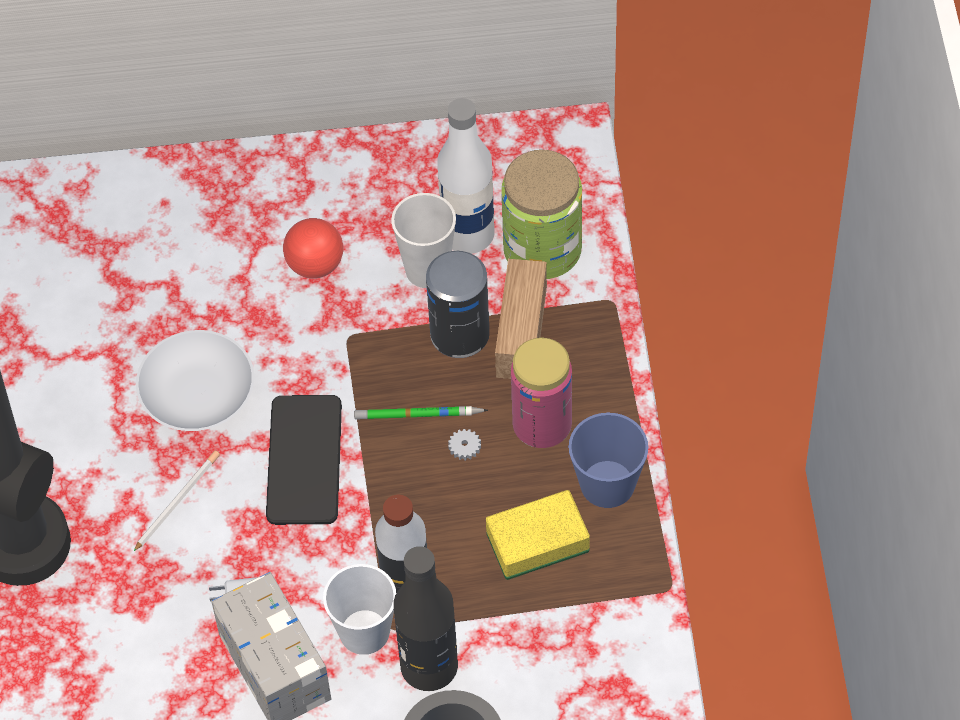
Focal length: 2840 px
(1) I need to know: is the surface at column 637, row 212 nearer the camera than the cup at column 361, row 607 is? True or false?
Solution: False
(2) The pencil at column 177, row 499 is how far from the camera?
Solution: The z-distance from the camera to the pencil at column 177, row 499 is 305 centimeters.
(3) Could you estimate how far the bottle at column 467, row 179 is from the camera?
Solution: The camera is separated from the bottle at column 467, row 179 by 310 centimeters.
